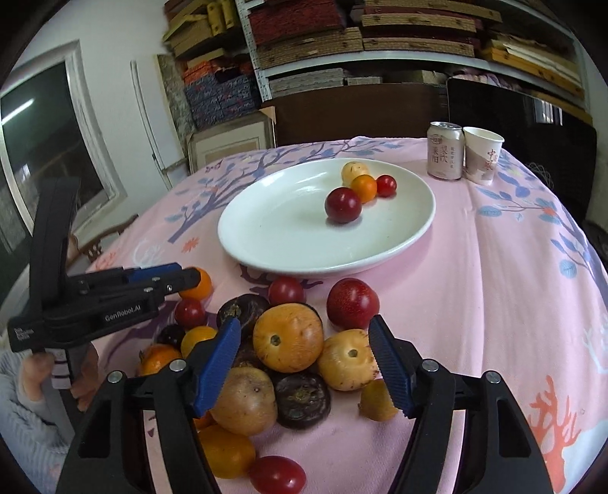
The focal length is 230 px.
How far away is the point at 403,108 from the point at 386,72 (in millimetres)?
265

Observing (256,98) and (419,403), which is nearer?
(419,403)

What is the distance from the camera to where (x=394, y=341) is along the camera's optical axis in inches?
3.48

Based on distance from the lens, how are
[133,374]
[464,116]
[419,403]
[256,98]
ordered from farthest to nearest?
[256,98] → [464,116] → [133,374] → [419,403]

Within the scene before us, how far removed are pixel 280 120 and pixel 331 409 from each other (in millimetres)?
1257

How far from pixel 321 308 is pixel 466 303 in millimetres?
124

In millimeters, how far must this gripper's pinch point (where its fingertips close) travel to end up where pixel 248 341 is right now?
59

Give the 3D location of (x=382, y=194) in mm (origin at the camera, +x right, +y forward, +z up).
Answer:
(100, 287, 84)

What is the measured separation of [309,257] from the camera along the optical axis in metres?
0.231

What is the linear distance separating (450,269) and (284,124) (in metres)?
1.162

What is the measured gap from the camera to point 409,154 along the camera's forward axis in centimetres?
41.3

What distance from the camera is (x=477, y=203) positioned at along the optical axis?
9.83 inches

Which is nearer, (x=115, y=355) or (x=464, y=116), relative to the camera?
(x=115, y=355)

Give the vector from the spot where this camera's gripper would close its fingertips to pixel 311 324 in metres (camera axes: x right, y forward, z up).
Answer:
(0.002, 0.000, 0.000)

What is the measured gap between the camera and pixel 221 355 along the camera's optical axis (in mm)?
89

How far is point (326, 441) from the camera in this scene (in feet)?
0.366

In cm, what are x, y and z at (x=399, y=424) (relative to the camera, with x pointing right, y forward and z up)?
(5.7, 10.8, -10.1)

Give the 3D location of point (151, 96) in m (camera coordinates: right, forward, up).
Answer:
(-0.953, 0.942, 1.005)

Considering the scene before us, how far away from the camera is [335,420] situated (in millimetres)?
122

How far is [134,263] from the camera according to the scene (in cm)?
30.6

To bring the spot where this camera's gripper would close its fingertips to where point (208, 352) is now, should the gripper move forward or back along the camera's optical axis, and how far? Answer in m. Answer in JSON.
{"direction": "back", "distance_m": 0.046}

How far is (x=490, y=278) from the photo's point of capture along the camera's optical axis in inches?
6.48

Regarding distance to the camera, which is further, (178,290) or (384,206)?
(384,206)

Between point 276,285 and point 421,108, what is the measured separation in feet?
3.564

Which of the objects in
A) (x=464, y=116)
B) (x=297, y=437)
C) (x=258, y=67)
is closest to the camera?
(x=297, y=437)

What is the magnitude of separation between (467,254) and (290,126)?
1.134 meters

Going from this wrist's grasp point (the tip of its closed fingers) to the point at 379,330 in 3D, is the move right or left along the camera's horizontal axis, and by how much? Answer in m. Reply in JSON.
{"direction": "right", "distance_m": 0.032}
